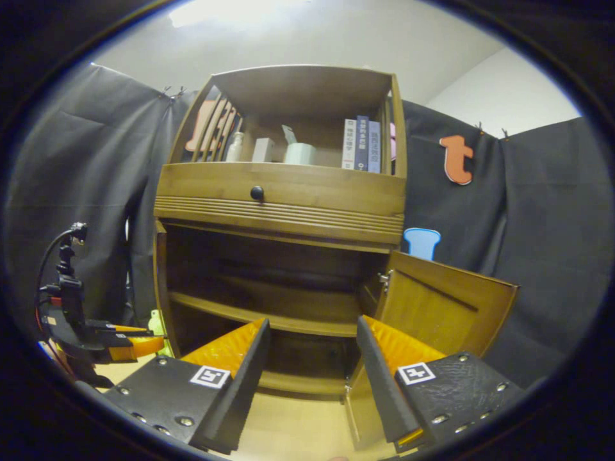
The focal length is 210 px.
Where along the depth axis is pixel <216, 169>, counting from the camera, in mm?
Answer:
Maybe 293 millimeters.
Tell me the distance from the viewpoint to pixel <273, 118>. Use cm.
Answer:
57.5 centimeters or so.
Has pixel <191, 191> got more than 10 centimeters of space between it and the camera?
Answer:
Yes.
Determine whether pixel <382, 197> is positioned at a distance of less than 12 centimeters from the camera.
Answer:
No.
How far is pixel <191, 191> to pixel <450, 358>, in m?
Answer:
Estimated: 0.376 meters.
